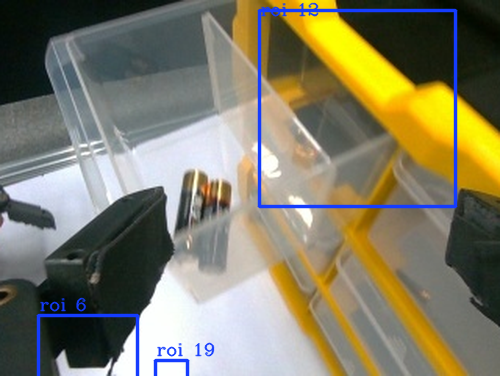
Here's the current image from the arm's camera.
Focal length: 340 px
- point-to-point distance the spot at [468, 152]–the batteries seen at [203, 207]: 12.9cm
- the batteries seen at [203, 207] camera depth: 18.7cm
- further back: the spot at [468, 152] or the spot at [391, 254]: the spot at [391, 254]
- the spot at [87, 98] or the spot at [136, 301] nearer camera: the spot at [136, 301]
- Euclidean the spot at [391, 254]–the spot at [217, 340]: 25.1cm
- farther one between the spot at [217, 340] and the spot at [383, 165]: the spot at [217, 340]
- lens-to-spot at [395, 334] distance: 17.7cm
